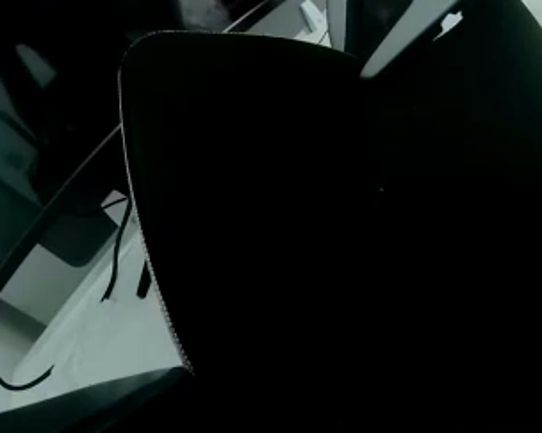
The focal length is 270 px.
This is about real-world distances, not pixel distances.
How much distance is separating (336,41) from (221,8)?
175mm

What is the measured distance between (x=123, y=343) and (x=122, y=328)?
0.019m

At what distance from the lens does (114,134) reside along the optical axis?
24.0 cm

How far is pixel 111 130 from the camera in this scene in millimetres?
236

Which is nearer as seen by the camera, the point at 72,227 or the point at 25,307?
the point at 72,227

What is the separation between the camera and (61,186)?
213 mm

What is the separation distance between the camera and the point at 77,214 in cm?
29.8

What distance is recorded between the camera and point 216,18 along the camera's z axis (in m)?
0.280

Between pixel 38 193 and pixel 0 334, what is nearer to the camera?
pixel 38 193

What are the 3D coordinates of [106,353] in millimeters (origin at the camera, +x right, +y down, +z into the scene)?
(-153, 133, 206)

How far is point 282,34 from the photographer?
0.507 m

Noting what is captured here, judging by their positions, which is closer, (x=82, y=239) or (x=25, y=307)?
(x=82, y=239)

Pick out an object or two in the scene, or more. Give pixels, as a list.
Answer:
- mat (384, 245)

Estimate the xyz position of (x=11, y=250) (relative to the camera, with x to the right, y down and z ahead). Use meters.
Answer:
(-0.252, 0.030, 0.187)

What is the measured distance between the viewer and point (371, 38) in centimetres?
19.6

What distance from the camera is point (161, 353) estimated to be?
17.7 cm

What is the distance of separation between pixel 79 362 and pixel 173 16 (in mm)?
395
